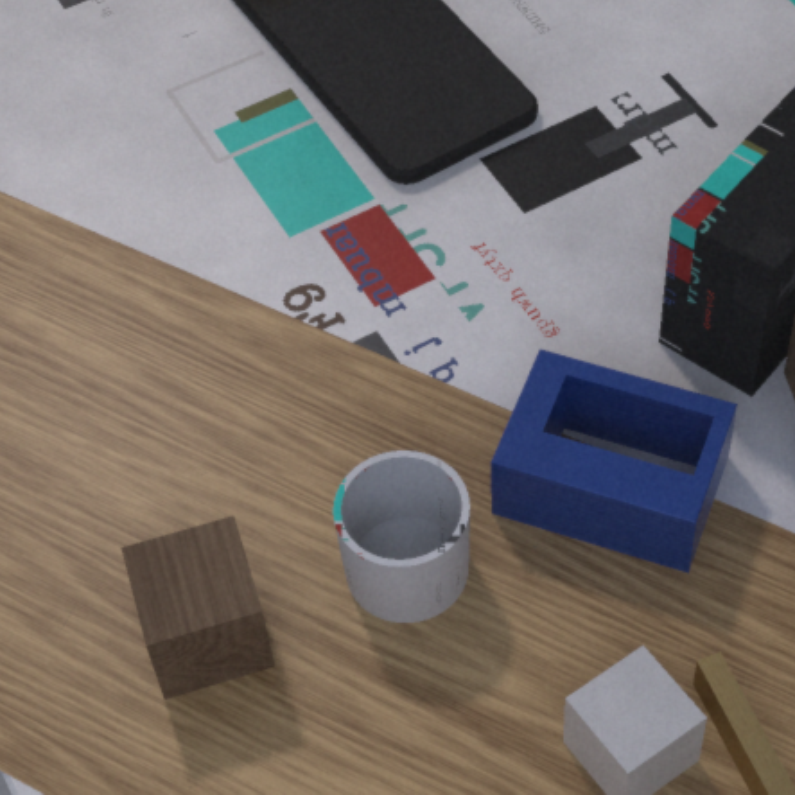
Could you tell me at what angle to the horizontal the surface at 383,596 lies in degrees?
88°
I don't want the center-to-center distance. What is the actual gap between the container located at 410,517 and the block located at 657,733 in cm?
6.2 cm
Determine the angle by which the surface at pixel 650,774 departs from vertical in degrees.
0°
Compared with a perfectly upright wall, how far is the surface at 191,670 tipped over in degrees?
0°
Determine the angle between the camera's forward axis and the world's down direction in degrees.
36°
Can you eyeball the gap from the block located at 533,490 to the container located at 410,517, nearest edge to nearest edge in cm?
1.5 cm
